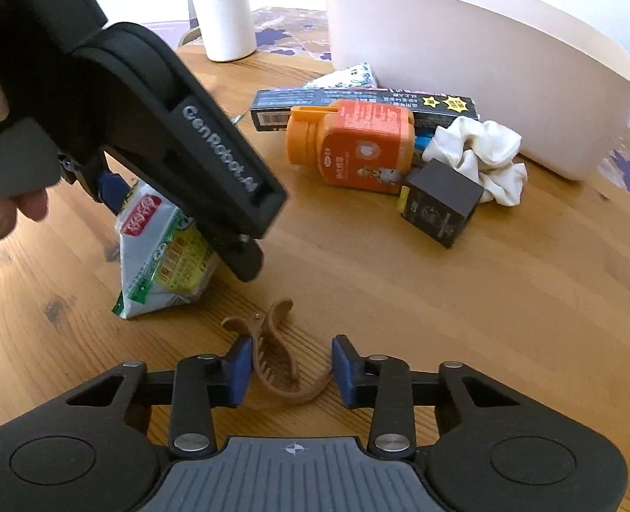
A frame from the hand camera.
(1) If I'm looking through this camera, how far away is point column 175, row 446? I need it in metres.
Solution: Approx. 0.052 metres
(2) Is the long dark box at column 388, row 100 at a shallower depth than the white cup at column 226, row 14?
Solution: Yep
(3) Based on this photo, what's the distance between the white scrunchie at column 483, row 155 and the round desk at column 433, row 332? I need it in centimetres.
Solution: Approx. 11.6 centimetres
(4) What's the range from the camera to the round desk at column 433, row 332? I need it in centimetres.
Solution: Approx. 16.5 centimetres
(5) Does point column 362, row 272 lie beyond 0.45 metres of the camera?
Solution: Nope
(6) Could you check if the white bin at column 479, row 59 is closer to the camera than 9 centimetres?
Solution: Nope
